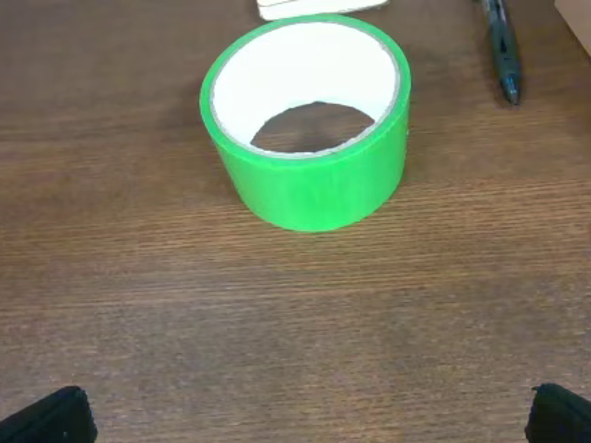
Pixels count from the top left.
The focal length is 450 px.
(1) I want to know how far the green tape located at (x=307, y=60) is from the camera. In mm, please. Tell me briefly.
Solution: About 223 mm.
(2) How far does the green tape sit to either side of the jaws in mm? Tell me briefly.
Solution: Should be 4 mm left.
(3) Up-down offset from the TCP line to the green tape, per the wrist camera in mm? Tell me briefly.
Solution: Approximately 59 mm up.
